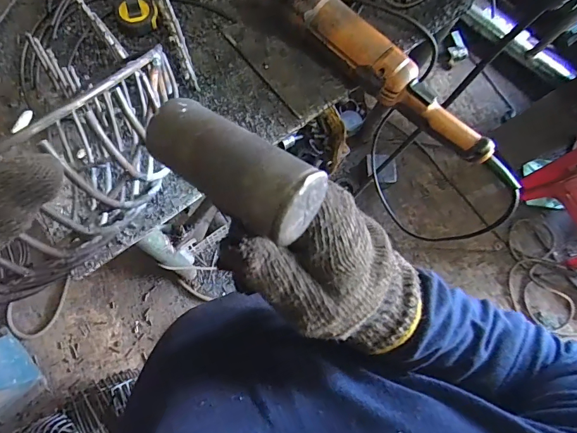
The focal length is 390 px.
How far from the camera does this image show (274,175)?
0.13m

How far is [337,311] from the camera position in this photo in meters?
0.23

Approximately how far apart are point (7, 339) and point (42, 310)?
12.2cm

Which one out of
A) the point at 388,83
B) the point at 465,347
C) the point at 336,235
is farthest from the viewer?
the point at 388,83

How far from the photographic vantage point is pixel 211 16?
0.55 m

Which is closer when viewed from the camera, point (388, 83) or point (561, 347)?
point (561, 347)

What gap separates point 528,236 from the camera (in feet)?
4.75

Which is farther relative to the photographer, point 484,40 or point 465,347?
point 484,40

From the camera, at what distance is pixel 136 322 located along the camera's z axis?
127.6 centimetres

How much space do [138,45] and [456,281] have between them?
4.325ft

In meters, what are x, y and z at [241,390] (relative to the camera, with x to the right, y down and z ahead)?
(-0.034, 0.119, 0.276)

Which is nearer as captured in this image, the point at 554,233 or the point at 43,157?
the point at 43,157

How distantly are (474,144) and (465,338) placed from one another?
0.27m

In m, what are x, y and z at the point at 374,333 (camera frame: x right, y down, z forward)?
(0.055, 0.076, 0.271)

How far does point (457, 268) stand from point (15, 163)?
147.1 centimetres

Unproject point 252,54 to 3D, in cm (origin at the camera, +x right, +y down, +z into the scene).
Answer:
(-5.3, -23.1, 53.7)

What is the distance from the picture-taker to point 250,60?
1.759ft

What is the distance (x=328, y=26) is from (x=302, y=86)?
8.3cm

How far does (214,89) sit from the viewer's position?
0.52 meters

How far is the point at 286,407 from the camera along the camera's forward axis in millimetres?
262

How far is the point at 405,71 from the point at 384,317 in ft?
1.11

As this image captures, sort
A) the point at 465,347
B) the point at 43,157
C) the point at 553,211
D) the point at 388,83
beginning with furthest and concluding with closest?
the point at 553,211 > the point at 388,83 > the point at 465,347 > the point at 43,157

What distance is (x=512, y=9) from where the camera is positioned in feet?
4.94
